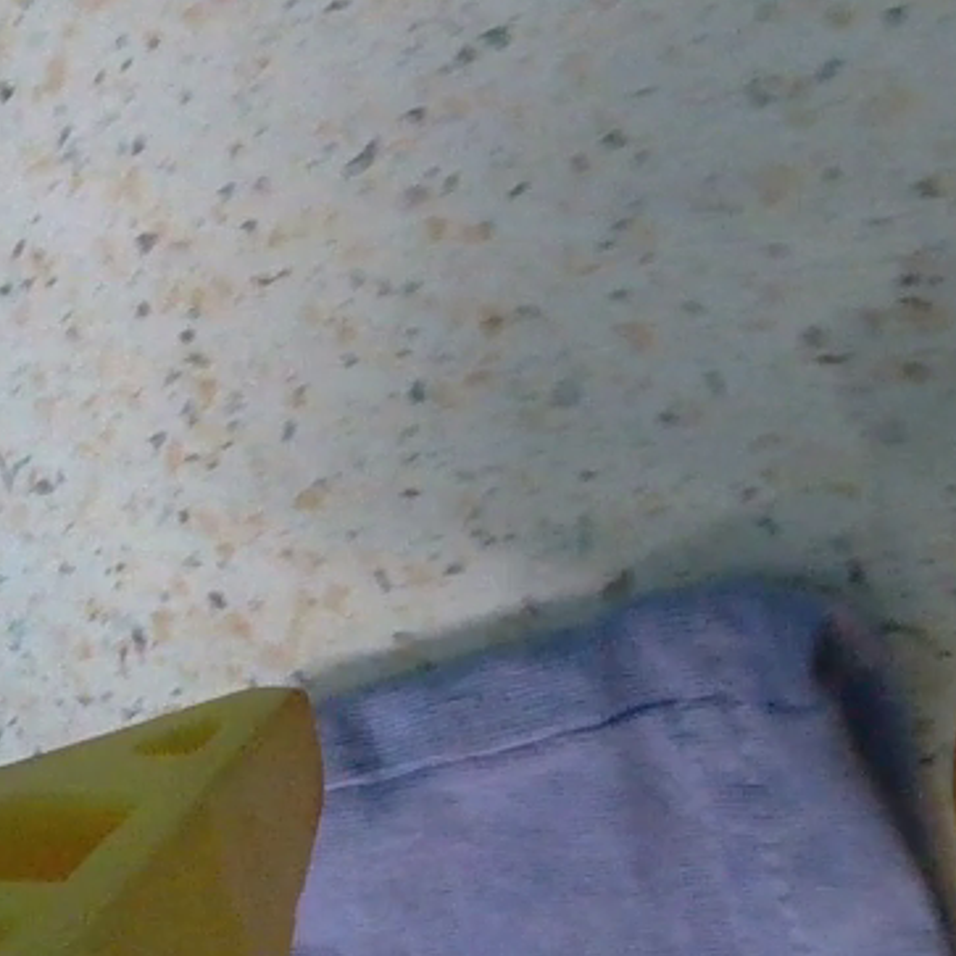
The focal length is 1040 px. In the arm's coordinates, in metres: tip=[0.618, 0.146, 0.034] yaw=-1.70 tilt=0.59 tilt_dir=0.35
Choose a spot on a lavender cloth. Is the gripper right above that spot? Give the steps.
Lavender cloth: at (636, 794)
Going straight down, the gripper lands at: (674, 698)
Offset right in the picture ≈ -0.005 m
Offset up in the picture ≈ -0.011 m
Picture right, in the arm's axes = (cos(yaw), sin(yaw)) = (cos(-1.70), sin(-1.70)) = (-0.129, -0.992)
Picture up, in the arm's axes = (-sin(yaw), cos(yaw)) = (0.992, -0.129)
Move = offset right * picture right + offset up * picture up = -0.005 * (-0.129, -0.992) + (-0.011) * (0.992, -0.129) = (-0.010, 0.006) m
Goal = tip + move = (0.618, 0.146) + (-0.010, 0.006) = (0.608, 0.152) m
Length of the move = sqrt((-0.010)^2 + 0.006^2) = 0.012 m
Lined up (within 0.02 m)? 0.012 < 0.02, so yes
